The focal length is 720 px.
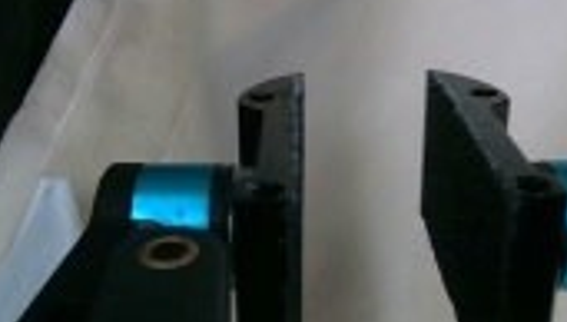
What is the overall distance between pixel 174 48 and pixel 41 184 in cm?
6.7

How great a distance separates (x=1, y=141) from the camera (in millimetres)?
227

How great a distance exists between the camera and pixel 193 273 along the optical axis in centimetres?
6.6

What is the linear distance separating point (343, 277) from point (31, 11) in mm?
146

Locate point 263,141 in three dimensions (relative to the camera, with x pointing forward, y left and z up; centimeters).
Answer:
(9.1, 0.2, 0.3)

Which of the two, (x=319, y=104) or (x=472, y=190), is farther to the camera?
(x=319, y=104)

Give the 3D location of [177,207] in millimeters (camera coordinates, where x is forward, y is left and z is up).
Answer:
(82, 12, -5)

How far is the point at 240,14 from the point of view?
226 millimetres

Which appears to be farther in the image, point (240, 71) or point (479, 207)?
point (240, 71)

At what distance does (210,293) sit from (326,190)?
0.117 metres

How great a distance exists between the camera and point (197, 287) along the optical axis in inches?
2.54

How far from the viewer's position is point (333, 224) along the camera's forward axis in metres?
0.175

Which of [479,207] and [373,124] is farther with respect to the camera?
[373,124]

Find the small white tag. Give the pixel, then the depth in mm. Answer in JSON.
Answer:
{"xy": [24, 267], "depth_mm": 201}

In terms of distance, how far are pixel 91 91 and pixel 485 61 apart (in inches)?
5.04

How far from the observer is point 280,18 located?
0.217 m

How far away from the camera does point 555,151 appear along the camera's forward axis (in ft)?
0.574

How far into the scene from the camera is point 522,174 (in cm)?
7.9
